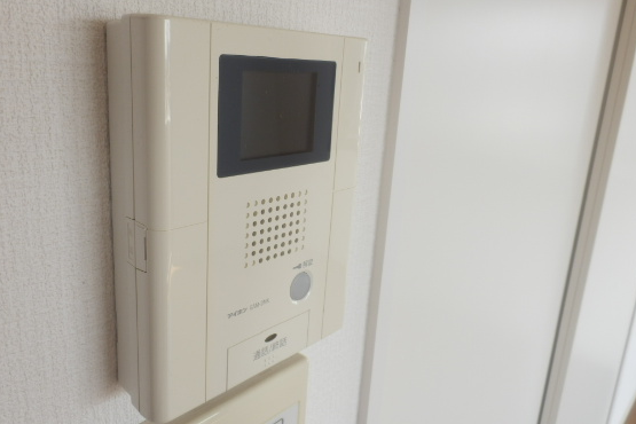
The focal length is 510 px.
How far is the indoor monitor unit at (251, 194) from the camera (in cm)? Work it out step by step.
Endpoints: (169, 16), (169, 421)
Actual size: about 23.0 cm
Size in pixels = 421 - 16 = 405 px
Depth = focal length * actual size / size in pixels = 510 * 23.0 / 405 = 29.0 cm
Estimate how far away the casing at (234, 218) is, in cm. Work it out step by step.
Endpoints: (167, 15), (167, 421)
Actual size: about 23.1 cm
Size in pixels = 421 - 15 = 406 px
Depth = focal length * actual size / size in pixels = 510 * 23.1 / 406 = 29.0 cm
